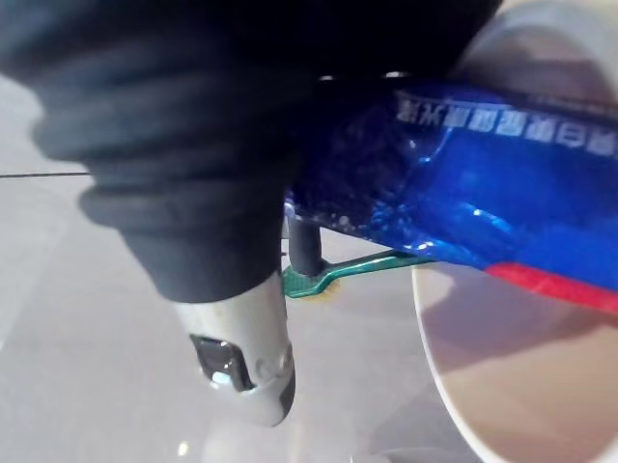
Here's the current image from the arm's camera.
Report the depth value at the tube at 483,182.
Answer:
70 mm
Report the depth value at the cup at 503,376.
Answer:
130 mm
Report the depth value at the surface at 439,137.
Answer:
77 mm
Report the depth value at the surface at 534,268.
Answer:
66 mm
